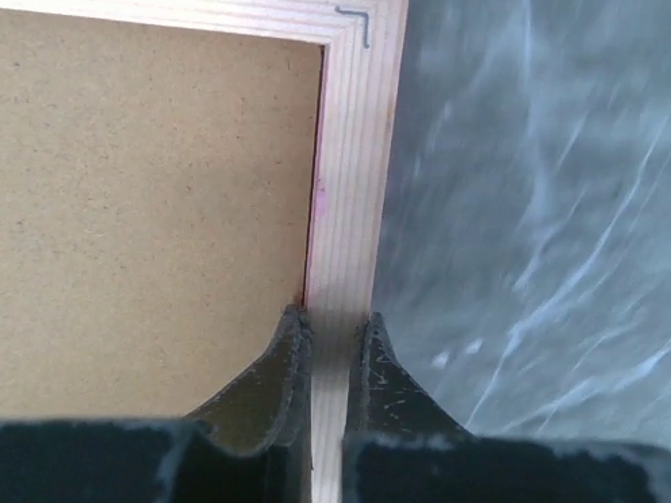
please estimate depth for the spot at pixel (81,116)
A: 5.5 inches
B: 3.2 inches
A
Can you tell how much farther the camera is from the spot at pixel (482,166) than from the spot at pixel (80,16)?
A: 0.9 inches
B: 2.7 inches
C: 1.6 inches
A
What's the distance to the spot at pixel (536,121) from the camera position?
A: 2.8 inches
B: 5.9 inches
B
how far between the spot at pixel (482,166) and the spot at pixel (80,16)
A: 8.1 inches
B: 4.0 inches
B
